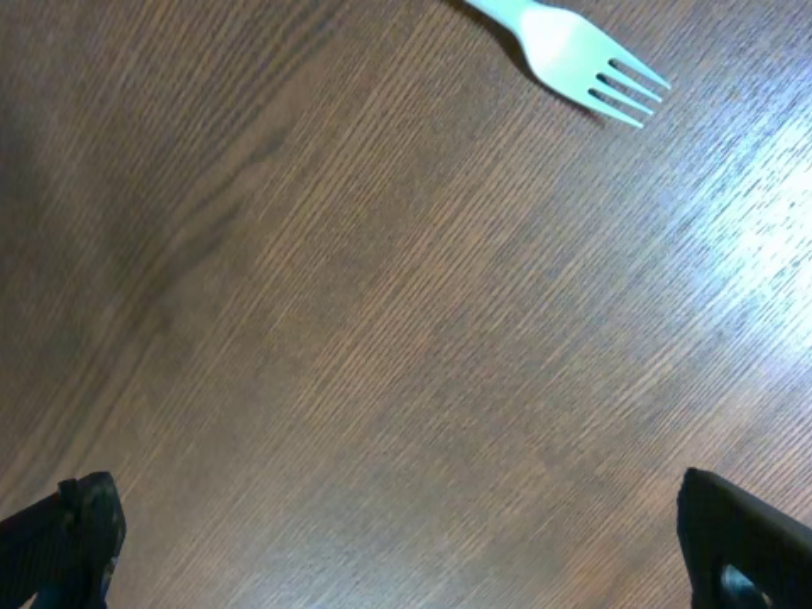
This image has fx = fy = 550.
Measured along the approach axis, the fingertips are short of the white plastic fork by 0.154 m.
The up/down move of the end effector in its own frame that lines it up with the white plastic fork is 0.071 m up.
